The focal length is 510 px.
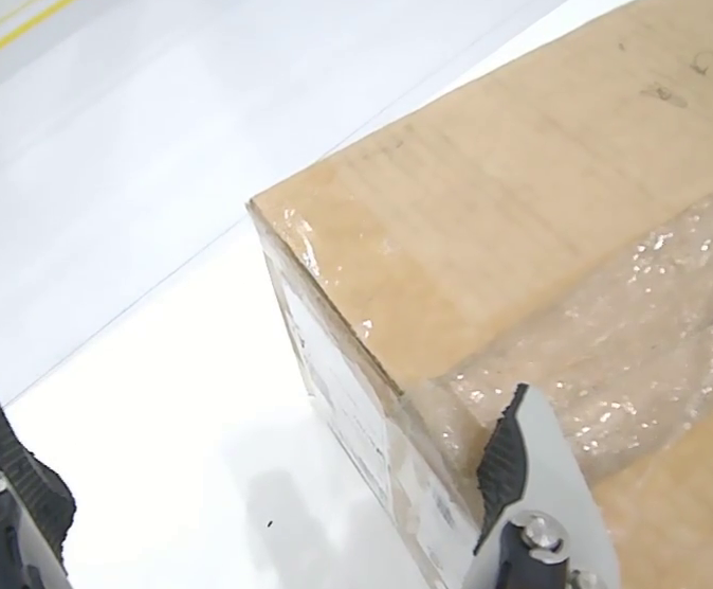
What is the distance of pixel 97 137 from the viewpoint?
1598 millimetres

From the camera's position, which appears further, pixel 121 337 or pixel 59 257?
pixel 59 257

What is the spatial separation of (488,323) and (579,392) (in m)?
0.03

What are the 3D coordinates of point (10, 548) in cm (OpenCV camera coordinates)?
(-4.8, 3.5, 5.9)

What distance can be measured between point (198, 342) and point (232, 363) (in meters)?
0.03

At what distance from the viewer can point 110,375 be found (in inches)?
13.02

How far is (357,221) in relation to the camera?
0.586ft

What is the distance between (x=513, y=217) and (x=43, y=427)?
316 millimetres

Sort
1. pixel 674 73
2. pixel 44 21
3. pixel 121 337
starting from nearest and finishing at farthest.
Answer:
pixel 674 73
pixel 121 337
pixel 44 21

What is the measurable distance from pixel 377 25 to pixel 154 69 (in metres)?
0.76

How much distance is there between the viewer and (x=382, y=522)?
0.27 meters

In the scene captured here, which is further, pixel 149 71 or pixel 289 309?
pixel 149 71

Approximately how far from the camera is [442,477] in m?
0.13

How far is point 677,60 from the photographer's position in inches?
8.44

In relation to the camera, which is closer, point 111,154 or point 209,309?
point 209,309

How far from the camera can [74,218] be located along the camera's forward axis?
1.40 m

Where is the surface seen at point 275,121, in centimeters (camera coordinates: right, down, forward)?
(-23.7, -50.2, 153.0)

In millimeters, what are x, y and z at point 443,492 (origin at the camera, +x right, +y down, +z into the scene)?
(23, 51, 133)

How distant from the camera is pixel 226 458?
295mm

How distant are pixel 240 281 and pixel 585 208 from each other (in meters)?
0.25

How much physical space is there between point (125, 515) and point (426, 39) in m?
1.68

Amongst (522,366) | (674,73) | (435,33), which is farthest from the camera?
(435,33)

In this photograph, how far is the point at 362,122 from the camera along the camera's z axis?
1488 millimetres
